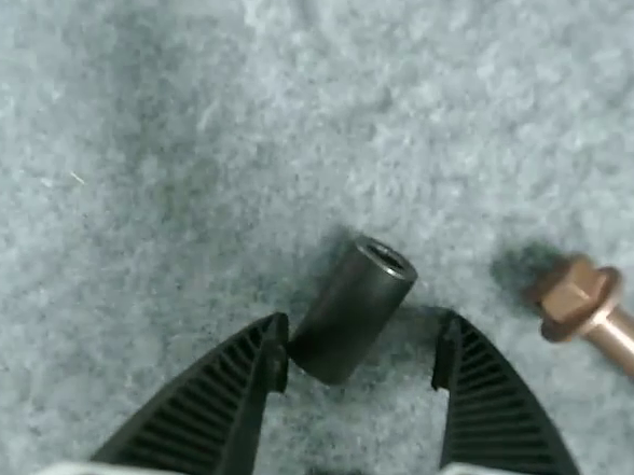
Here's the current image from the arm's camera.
- The spot at pixel x=300, y=410 — depth?
(A) 5.3 inches
(B) 22.8 inches
(C) 11.0 inches
(D) 47.3 inches
- (A) 5.3 inches
- Which of these is closer to the viewer: the spot at pixel x=99, y=24 or the spot at pixel x=374, y=89?
(A) the spot at pixel x=99, y=24
(B) the spot at pixel x=374, y=89
- (B) the spot at pixel x=374, y=89
- What's the camera's distance to the grey felt-like table cover at pixel x=129, y=141?
(A) 3.8 inches
(B) 8.4 inches
(C) 5.6 inches
- (C) 5.6 inches
- Looking at this photo, what's the depth of the spot at pixel x=593, y=277?
(A) 7.2 inches
(B) 3.8 inches
(C) 13.9 inches
- (B) 3.8 inches
